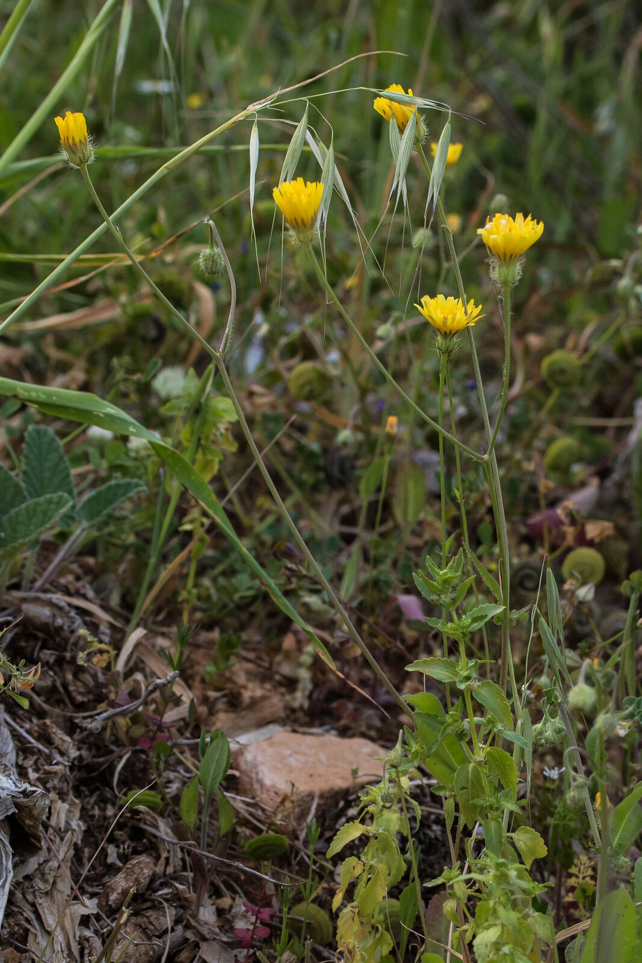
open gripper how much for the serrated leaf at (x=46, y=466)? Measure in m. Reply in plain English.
The true width of the serrated leaf at (x=46, y=466) is 0.021 metres.
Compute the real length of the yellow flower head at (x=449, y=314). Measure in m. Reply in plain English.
Taking its longest dimension, the yellow flower head at (x=449, y=314) measures about 0.022 metres.
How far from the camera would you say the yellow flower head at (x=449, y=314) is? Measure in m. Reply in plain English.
The yellow flower head at (x=449, y=314) sits 0.413 metres from the camera.
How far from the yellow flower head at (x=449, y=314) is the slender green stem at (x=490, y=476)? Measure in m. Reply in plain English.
Measured in 3D, the distance from the slender green stem at (x=490, y=476) to the yellow flower head at (x=449, y=314) is 0.055 metres.
